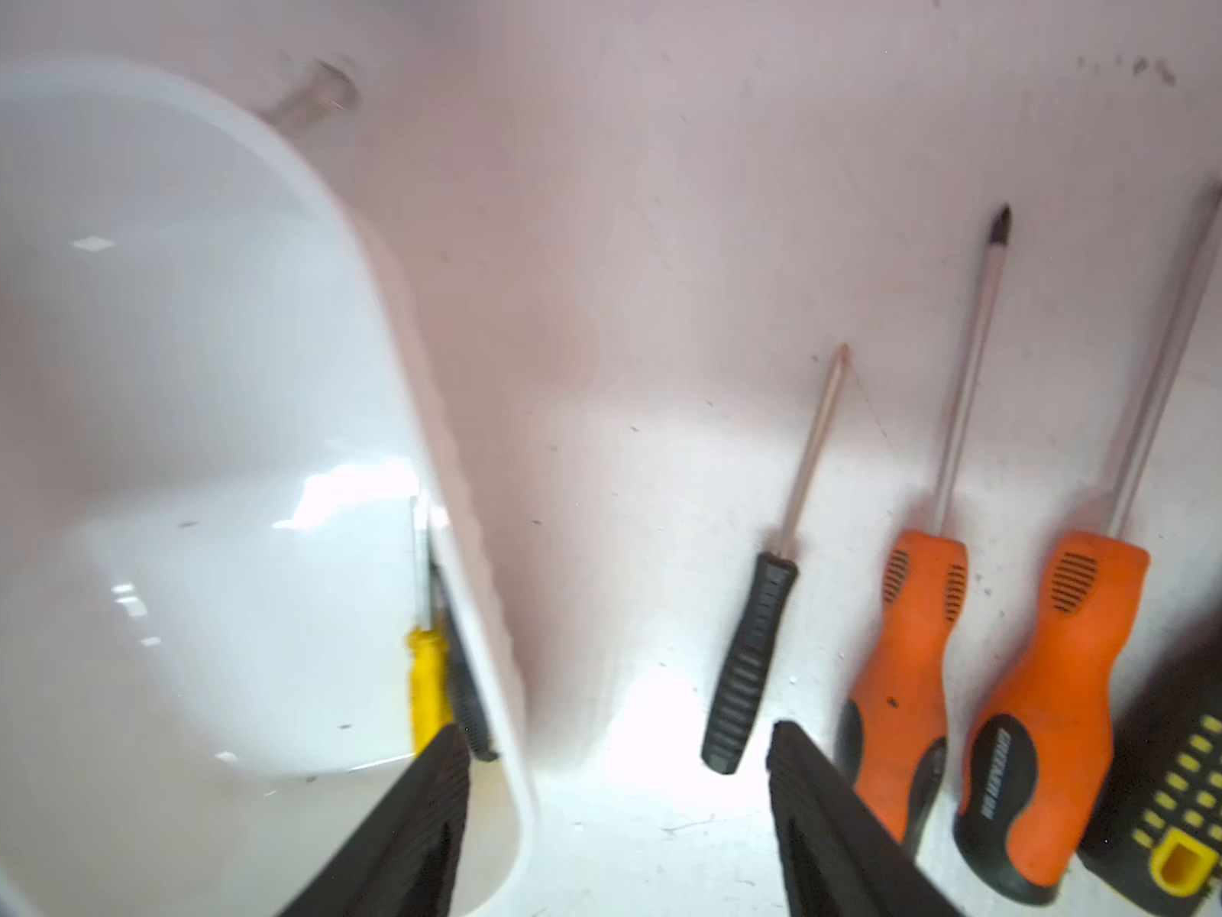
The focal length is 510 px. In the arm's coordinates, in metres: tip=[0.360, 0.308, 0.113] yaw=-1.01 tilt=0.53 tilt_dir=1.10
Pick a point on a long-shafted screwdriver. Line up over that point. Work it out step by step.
Long-shafted screwdriver: at (1038, 756)
Where the gripper would land: (713, 601)
Gap right in the image ≈ 0.093 m
Gap up in the image ≈ -0.027 m
Image right, in the arm's axes = (cos(yaw), sin(yaw)) = (cos(-1.01), sin(-1.01)) = (0.532, -0.847)
Image up, in the arm's axes = (-sin(yaw), cos(yaw)) = (0.847, 0.532)
Move = gap right × image right + gap up × image up = 0.093 × (0.532, -0.847) + (-0.027) × (0.847, 0.532) = (0.027, -0.093) m
Target = tip + move = (0.360, 0.308) + (0.027, -0.093) = (0.387, 0.215) m
Length of the move = √(0.027² + (-0.093)²) = 0.097 m
Lined up already (within 0.02 m)? 0.097 ≥ 0.02, so no
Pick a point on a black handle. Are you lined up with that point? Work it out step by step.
Black handle: at (748, 660)
Where the gripper would land: (713, 601)
Gap right in the image ≈ 0.014 m
Gap up in the image ≈ -0.013 m
Image right, in the arm's axes = (cos(yaw), sin(yaw)) = (cos(-1.01), sin(-1.01)) = (0.532, -0.847)
Image up, in the arm's axes = (-sin(yaw), cos(yaw)) = (0.847, 0.532)
Move = gap right × image right + gap up × image up = 0.014 × (0.532, -0.847) + (-0.013) × (0.847, 0.532) = (-0.004, -0.019) m
Target = tip + move = (0.360, 0.308) + (-0.004, -0.019) = (0.356, 0.289) m
Length of the move = √((-0.004)² + (-0.019)²) = 0.019 m
Lined up (within 0.02 m)? 0.019 < 0.02, so yes
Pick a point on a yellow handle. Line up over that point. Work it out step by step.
Yellow handle: at (427, 641)
Where the gripper would land: (713, 601)
Gap right in the image ≈ -0.106 m
Gap up in the image ≈ -0.017 m
Image right, in the arm's axes = (cos(yaw), sin(yaw)) = (cos(-1.01), sin(-1.01)) = (0.532, -0.847)
Image up, in the arm's axes = (-sin(yaw), cos(yaw)) = (0.847, 0.532)
Move = gap right × image right + gap up × image up = -0.106 × (0.532, -0.847) + (-0.017) × (0.847, 0.532) = (-0.071, 0.081) m
Target = tip + move = (0.360, 0.308) + (-0.071, 0.081) = (0.289, 0.389) m
Length of the move = √((-0.071)² + 0.081²) = 0.108 m
Lined up already (within 0.02 m)? 0.108 ≥ 0.02, so no
